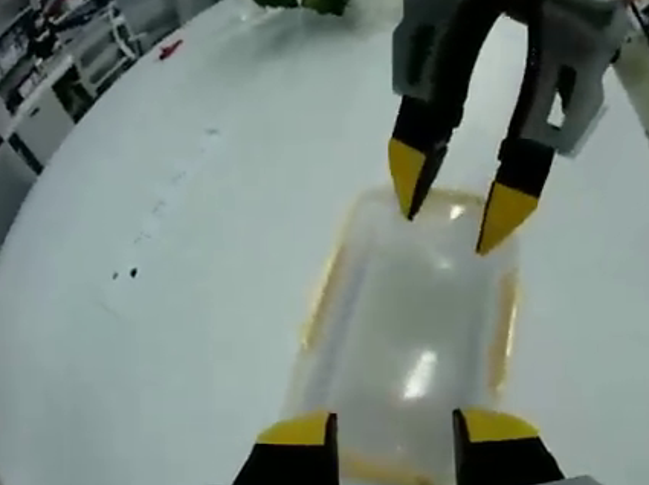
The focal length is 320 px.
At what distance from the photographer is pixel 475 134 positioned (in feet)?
1.048

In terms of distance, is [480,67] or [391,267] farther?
[480,67]

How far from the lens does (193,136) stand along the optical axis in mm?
416

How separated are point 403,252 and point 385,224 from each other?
32mm

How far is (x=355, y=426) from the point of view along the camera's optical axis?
0.663ft

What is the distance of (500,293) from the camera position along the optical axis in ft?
0.746

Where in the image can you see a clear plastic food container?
(411, 337)

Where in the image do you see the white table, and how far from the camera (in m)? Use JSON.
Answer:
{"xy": [174, 276], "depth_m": 0.299}

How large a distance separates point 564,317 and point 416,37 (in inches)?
9.19

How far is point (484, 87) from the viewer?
1.198 ft

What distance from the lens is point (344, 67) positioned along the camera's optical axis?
1.423ft

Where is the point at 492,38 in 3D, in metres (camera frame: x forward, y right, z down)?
(0.445, 0.277, -0.380)

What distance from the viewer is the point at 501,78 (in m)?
0.374

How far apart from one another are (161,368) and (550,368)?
0.329m

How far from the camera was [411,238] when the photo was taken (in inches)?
10.57

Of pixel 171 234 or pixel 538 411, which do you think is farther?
pixel 171 234

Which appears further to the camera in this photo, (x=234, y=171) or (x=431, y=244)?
(x=234, y=171)

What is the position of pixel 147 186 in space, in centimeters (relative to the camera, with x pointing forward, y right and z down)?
(38.4, -24.1, -7.5)

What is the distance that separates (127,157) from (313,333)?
42.4 centimetres
